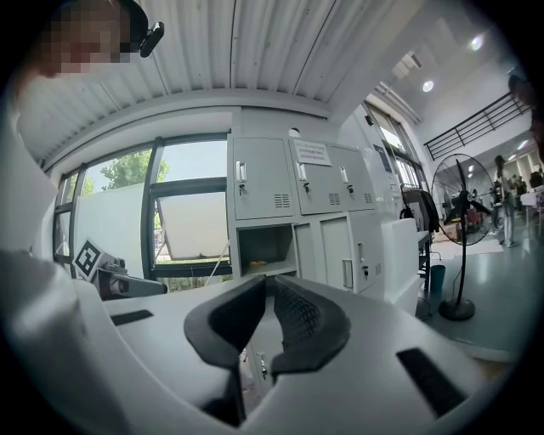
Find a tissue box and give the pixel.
not in frame
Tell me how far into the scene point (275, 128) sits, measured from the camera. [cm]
124.5 centimeters
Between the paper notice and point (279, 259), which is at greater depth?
point (279, 259)
